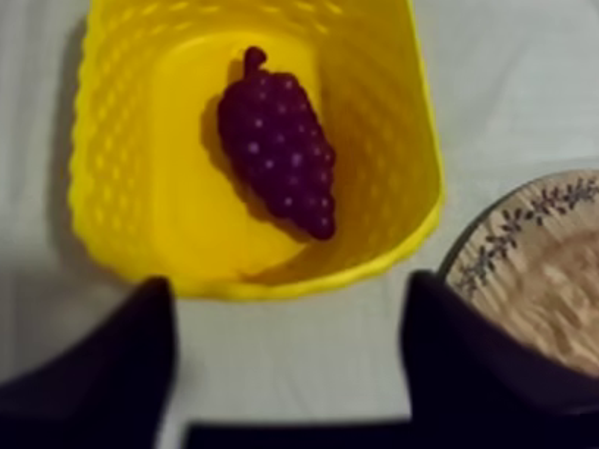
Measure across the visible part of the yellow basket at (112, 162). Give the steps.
Actual size ≈ 19.3 cm
Edge pixels: (74, 110), (432, 110)
Size in pixels = 432 − 74 = 358 px
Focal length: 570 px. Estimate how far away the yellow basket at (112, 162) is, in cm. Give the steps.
Distance from the camera = focal length × actual size ÷ size in pixels = 570 × 19.3 ÷ 358 = 30.7 cm
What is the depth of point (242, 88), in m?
0.367
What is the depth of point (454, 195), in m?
0.411
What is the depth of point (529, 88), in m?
0.450
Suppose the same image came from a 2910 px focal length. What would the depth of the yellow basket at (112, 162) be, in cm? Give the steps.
Distance from the camera = focal length × actual size ÷ size in pixels = 2910 × 19.3 ÷ 358 = 156.9 cm
